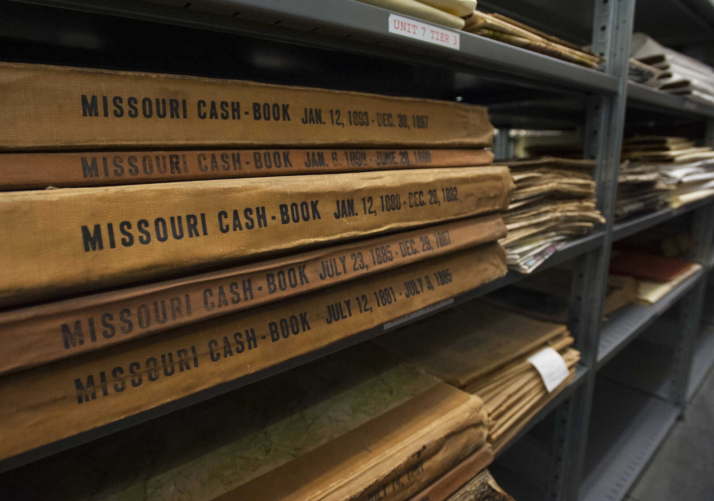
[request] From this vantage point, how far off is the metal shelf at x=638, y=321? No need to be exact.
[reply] 1.62 m
